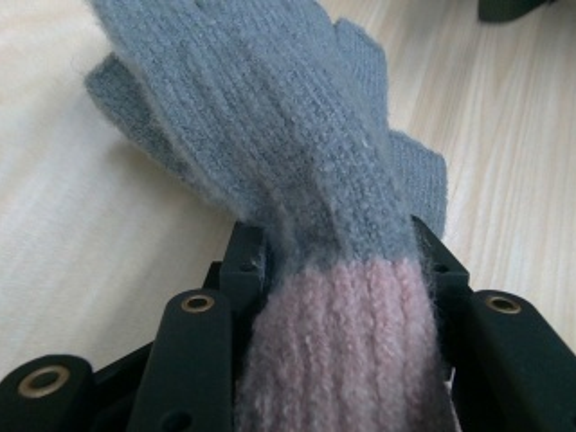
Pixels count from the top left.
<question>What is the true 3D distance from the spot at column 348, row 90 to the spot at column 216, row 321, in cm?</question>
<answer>5.5 centimeters</answer>
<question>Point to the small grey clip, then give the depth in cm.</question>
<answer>not found</answer>
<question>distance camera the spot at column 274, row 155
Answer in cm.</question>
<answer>8.1 centimeters</answer>
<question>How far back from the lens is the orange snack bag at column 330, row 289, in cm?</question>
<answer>can't see any orange snack bag</answer>
